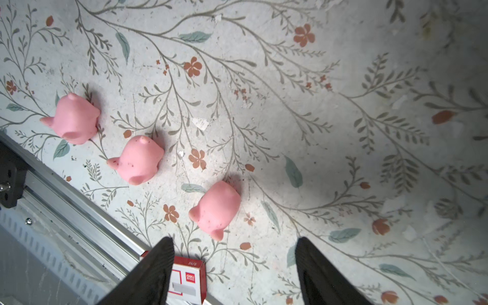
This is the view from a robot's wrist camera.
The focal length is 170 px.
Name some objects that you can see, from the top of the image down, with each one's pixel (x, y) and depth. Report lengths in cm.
pink pig toy: [74, 120]; 15.7 cm
pink pig toy: [138, 161]; 14.4 cm
pink pig toy: [215, 210]; 13.3 cm
red and white box: [187, 283]; 16.9 cm

